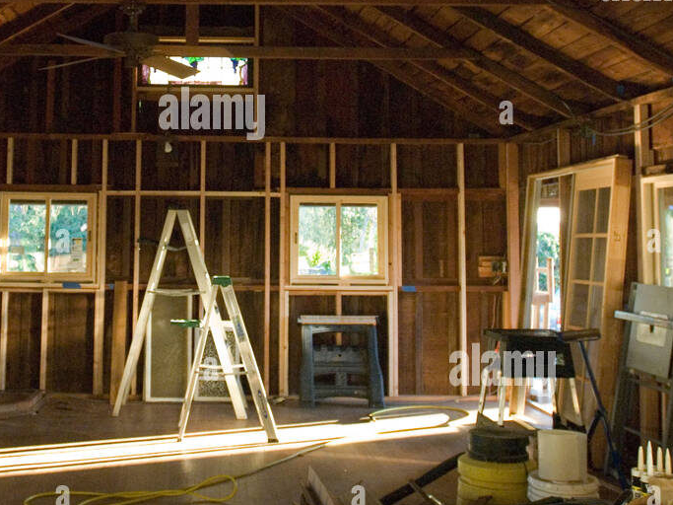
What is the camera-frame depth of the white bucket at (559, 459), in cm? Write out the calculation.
Opposite edges: (560, 429), (560, 483)
Physical span parallel to the image plane ~ 29.4 cm
Apparent span = 483 - 429 = 54 px
Focal length ~ 850 px
Depth = focal length * physical span / apparent span = 850 * 29.4 / 54 = 462.8 cm
